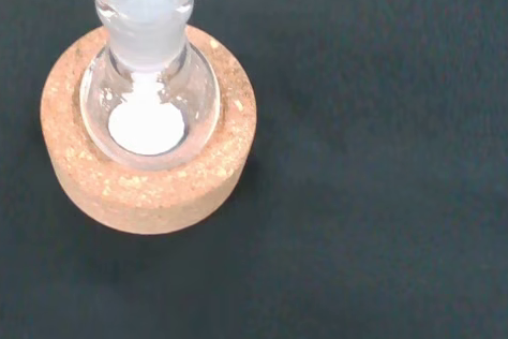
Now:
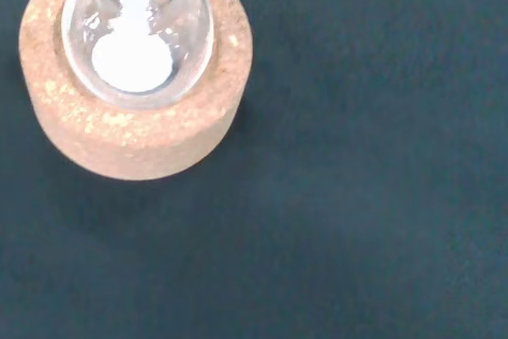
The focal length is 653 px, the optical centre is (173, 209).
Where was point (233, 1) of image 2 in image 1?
[237, 69]
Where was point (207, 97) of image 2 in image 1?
[215, 158]
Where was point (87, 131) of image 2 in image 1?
[105, 194]
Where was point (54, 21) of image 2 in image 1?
[72, 93]
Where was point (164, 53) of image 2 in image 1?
[176, 118]
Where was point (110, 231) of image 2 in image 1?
[128, 283]
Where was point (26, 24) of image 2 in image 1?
[46, 96]
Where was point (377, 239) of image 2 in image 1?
[380, 286]
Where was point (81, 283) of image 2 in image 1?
[102, 334]
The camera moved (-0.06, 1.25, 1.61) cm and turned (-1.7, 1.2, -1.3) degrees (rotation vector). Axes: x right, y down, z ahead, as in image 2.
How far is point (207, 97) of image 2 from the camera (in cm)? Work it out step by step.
In image 1: (215, 158)
Lens distortion: small
Corrected for the turn = (215, 158) rotated by (1.7, -1.2, 1.3) degrees = (203, 139)
Parallax in y = 139 - 97 = 42 px
Pixels from centre = 139 - 209 = -70 px
Depth = (focal length · move down - pixels from centre · move ahead) / parallax = (653 · 1.25 - (-70) · 1.61) / 42 = (816.25 - (-112.7)) / 42 = 928.95 / 42 = 22.1 cm
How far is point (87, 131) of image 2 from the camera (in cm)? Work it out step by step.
In image 1: (105, 194)
Lens distortion: small
Corrected for the turn = (105, 194) rotated by (1.7, -1.2, 1.3) degrees = (92, 173)
Parallax in y = 173 - 131 = 42 px
Pixels from centre = 173 - 209 = -36 px
Depth = (focal length · move down - pixels from centre · move ahead) / parallax = (653 · 1.25 - (-36) · 1.61) / 42 = (816.25 - (-57.96)) / 42 = 874.21 / 42 = 20.8 cm
